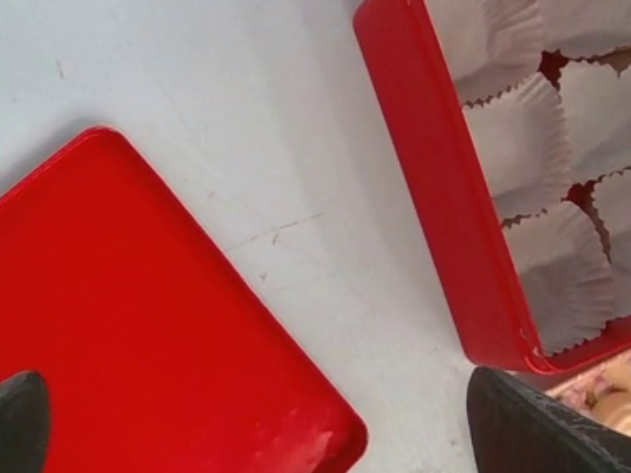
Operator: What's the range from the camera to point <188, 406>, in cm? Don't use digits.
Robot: Thirty-three centimetres
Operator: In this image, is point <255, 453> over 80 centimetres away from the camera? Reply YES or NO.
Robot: NO
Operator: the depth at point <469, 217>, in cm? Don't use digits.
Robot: Thirty-three centimetres
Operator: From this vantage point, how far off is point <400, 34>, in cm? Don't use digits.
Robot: Thirty-four centimetres
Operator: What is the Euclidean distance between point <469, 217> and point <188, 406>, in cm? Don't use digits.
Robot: Sixteen centimetres
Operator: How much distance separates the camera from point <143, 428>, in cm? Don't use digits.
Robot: Thirty-two centimetres
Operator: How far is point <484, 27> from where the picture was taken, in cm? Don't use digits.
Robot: Thirty-eight centimetres
